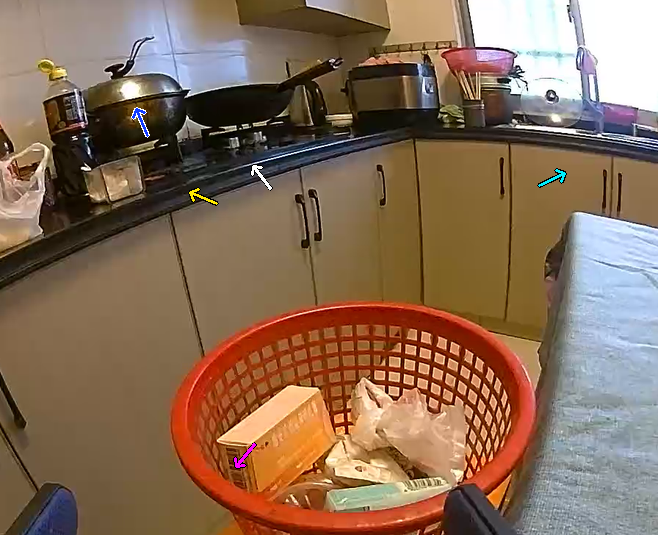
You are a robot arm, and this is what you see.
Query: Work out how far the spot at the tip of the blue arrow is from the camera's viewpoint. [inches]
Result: about 33.9 in
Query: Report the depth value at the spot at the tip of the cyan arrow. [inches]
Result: about 54.1 in
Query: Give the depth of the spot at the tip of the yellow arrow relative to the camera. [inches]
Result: about 29.1 in
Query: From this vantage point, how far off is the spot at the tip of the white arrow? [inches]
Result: about 34.5 in
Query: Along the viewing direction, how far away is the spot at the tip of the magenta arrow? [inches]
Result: about 9.6 in
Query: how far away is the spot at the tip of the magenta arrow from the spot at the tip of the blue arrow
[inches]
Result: about 33.3 in
